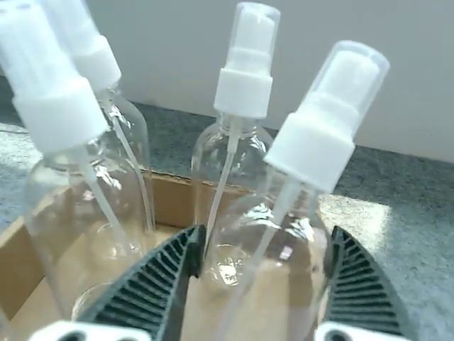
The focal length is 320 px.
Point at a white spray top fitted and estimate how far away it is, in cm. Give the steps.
Pixel: (54, 101)
Opposite edges: (12, 88), (69, 58)
Size in the image = √((69 − 12)² + (88 − 58)²) = 64 px
Real size ≈ 1.8 cm
Depth = focal length × real size / size in the image = 320 × 1.8 / 64 = 9.0 cm
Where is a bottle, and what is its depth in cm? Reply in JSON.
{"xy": [230, 149], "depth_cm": 13.9}
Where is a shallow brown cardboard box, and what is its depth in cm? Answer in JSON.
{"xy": [27, 303], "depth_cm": 16.5}
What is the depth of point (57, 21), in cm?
11.9
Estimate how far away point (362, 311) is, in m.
0.082
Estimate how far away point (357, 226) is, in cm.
24.2
